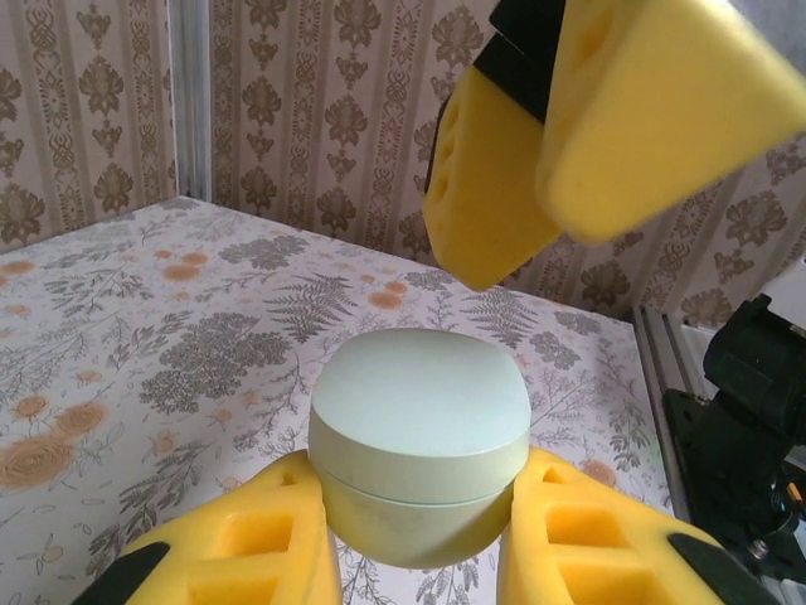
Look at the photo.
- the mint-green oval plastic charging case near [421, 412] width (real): 4 cm
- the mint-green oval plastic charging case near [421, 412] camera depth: 8 cm
